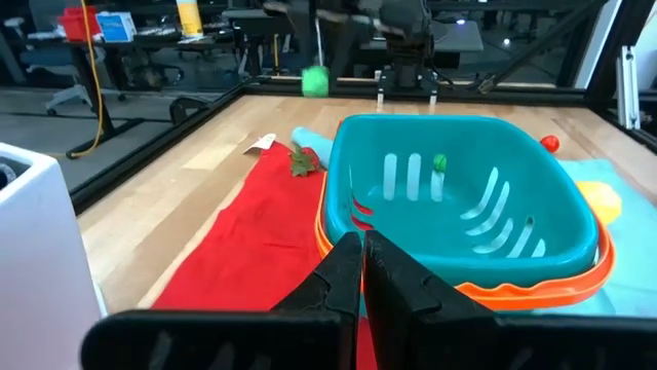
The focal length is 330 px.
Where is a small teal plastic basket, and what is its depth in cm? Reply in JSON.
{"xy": [489, 219], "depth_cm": 31.8}
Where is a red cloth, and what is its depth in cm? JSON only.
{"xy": [254, 257], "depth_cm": 29.4}
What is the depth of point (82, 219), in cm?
34.6
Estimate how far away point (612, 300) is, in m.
0.250
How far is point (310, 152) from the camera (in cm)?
43.0
